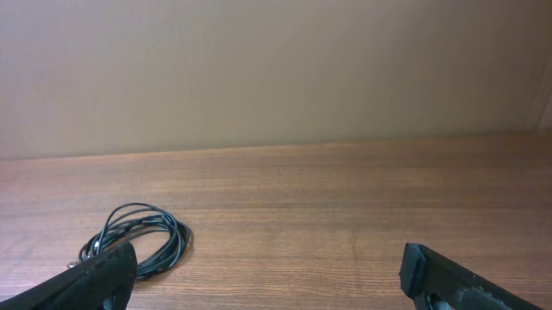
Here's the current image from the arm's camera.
Question: Check if the point at (x=198, y=209) is closer to camera than the point at (x=236, y=30). Answer yes or no.
Answer: Yes.

Question: Based on this photo, what's the distance between the point at (x=360, y=186) and the point at (x=236, y=30)? Reply in plain English.
Answer: 380 millimeters or so.

Question: how far the point at (x=268, y=71) from the point at (x=537, y=185)
Reply in plain English.
Answer: It comes to 493 millimeters.

